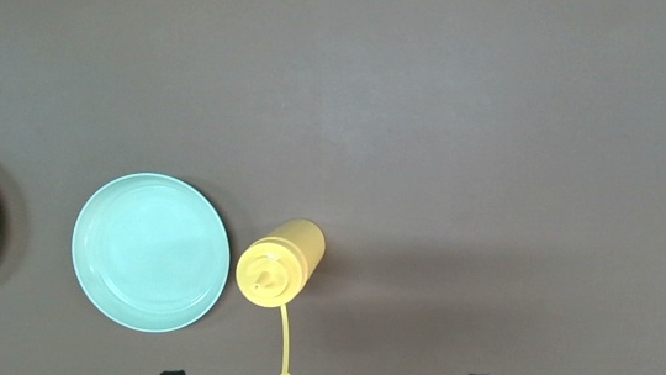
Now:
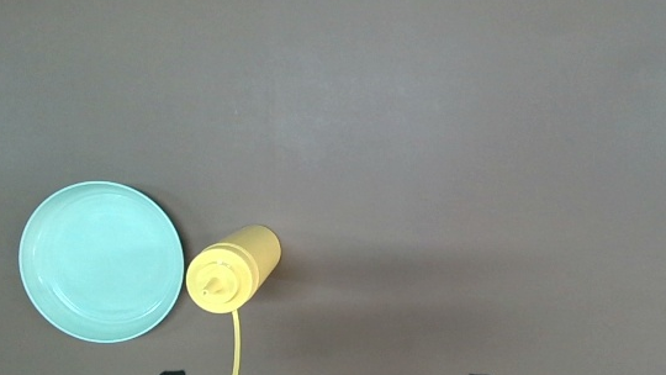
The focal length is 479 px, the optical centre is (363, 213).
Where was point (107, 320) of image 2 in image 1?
[155, 310]
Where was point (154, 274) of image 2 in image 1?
[200, 266]
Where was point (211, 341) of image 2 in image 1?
[255, 334]
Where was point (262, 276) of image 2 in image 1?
[309, 271]
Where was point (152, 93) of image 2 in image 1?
[200, 86]
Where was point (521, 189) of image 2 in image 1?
[573, 186]
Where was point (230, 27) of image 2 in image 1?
[278, 20]
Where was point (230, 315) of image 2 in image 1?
[278, 309]
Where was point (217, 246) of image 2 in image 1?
[267, 239]
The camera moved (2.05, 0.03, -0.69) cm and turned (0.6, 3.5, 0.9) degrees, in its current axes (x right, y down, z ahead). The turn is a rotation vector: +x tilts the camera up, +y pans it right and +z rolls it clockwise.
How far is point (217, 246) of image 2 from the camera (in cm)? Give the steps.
Match in image 1: (267, 239)
Lens distortion: small
Without the rotation = (267, 239) rotated by (-0.6, -3.5, -0.9) degrees = (237, 246)
Shift in x = 237 - 217 = 20 px
Pixels from centre = 237 - 363 = -126 px
Depth = (focal length * move right - pixels from centre * move ahead) / shift = (479 * 2.05 - (-126) * (-0.69)) / 20 = (981.95 - 86.94) / 20 = 895.01 / 20 = 44.8 cm
